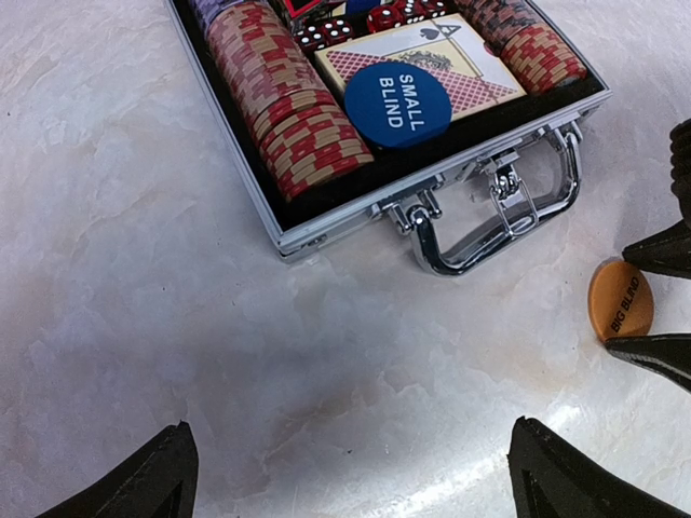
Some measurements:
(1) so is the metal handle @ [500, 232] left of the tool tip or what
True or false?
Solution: False.
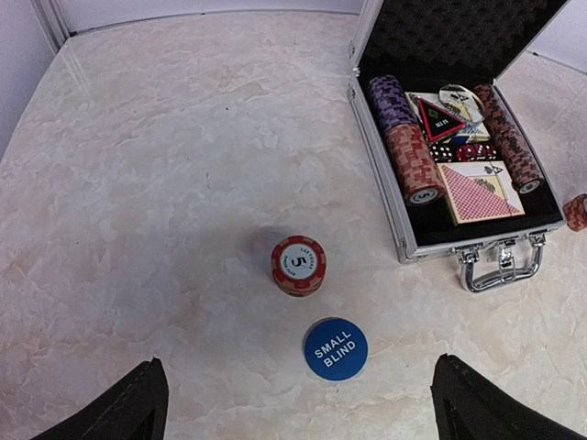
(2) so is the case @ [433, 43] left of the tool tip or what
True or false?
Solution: False.
